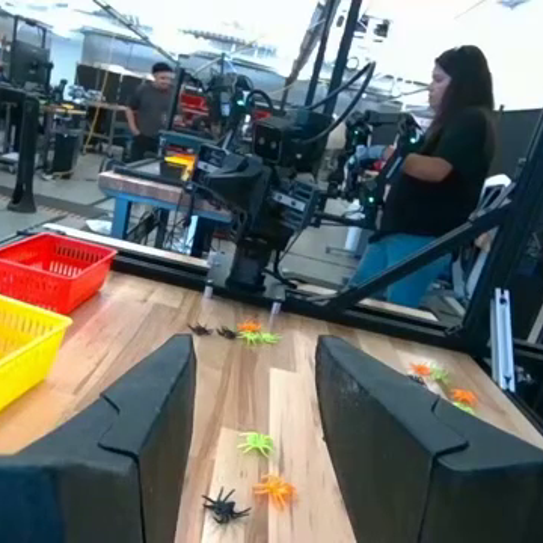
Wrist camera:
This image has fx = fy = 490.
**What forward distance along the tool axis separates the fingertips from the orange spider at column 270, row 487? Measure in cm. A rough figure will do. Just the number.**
20

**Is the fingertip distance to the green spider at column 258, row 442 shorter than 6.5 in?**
no

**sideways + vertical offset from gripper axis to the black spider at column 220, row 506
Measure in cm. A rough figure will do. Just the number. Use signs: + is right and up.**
(-1, -22)

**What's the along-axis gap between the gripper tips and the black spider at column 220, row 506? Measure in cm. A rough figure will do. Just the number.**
17

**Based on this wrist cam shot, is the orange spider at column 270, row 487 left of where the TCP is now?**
no

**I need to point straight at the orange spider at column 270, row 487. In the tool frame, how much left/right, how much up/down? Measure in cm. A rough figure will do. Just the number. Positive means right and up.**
(3, -23)

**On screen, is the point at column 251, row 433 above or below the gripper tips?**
below

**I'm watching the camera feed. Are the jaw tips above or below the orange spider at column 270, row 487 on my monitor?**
above

